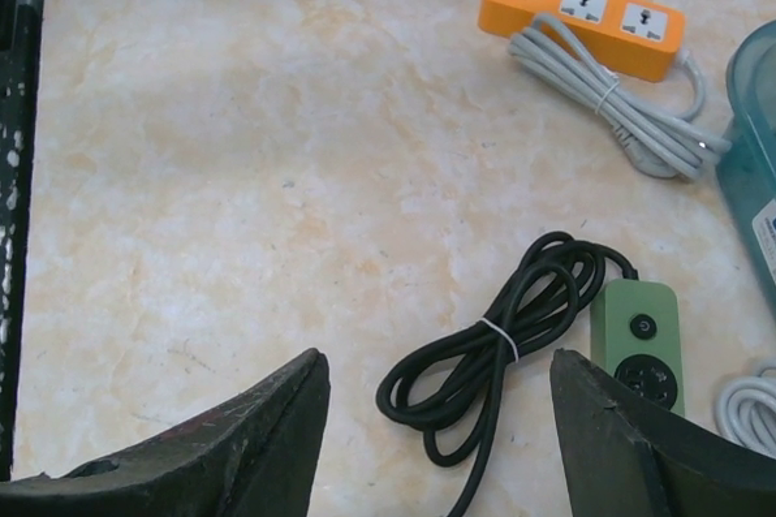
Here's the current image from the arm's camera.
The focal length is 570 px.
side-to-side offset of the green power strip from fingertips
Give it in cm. About 10.9 centimeters to the right, I think.
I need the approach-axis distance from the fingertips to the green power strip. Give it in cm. 11.7 centimeters.
